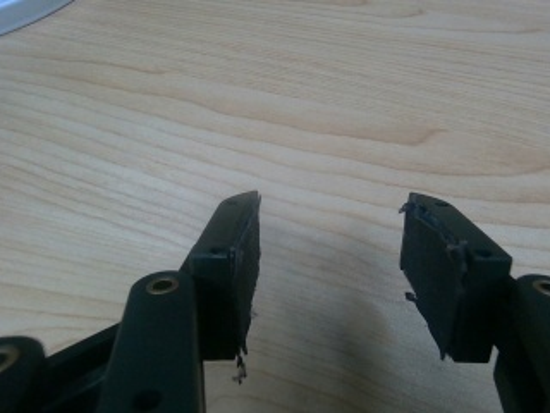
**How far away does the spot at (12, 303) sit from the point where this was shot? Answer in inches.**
I'd estimate 5.0 in.

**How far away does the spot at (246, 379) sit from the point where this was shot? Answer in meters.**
Looks like 0.111 m.

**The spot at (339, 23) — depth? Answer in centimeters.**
Estimated at 20.9 cm.

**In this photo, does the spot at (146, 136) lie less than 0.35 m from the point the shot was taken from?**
yes

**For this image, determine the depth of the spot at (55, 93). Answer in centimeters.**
About 18.3 cm from the camera.

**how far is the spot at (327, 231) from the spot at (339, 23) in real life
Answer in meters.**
About 0.135 m, straight-line.

